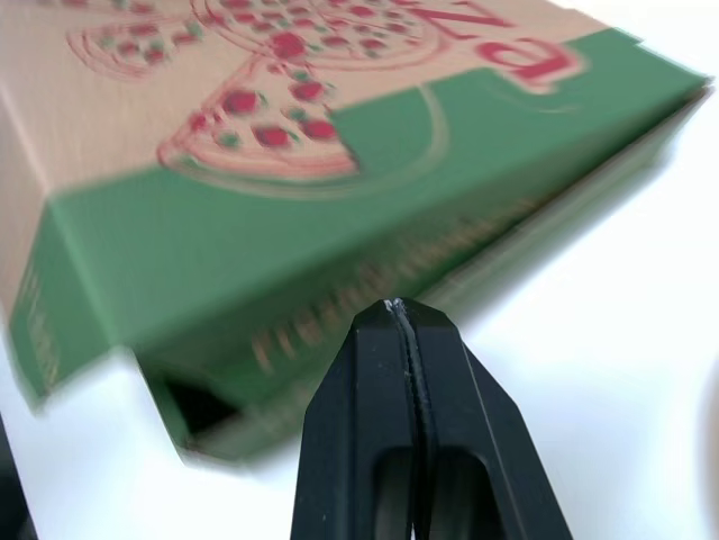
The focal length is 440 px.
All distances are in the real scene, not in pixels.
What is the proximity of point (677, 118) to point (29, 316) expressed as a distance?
0.224 meters

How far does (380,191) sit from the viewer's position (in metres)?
0.107

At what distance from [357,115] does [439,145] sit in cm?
2.5

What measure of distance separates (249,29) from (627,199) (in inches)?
6.79

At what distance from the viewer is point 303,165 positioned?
0.354 feet

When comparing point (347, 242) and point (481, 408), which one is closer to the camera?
point (481, 408)

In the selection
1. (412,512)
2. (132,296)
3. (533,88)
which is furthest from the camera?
(533,88)

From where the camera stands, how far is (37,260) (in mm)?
93

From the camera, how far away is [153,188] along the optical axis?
0.320 ft

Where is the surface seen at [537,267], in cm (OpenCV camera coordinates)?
(7.3, -0.2, 18.0)

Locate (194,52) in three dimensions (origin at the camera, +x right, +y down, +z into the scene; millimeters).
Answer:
(-54, -71, 141)

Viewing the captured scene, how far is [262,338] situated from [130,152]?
0.177 feet

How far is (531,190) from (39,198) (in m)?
0.136

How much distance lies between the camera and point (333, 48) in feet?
0.508

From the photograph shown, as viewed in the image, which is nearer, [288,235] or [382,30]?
[288,235]

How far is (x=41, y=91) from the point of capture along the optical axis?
0.119 metres

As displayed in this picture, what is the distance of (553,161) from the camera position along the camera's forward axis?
5.44 inches

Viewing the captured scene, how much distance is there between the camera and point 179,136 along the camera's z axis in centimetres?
10.9

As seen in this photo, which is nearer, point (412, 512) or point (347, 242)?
point (412, 512)

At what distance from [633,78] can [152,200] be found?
0.552 feet

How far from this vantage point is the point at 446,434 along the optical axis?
0.198ft

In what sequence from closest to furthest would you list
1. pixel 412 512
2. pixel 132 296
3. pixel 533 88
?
pixel 412 512, pixel 132 296, pixel 533 88

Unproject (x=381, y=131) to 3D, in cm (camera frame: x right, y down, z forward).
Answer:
(0.6, -4.0, 12.4)
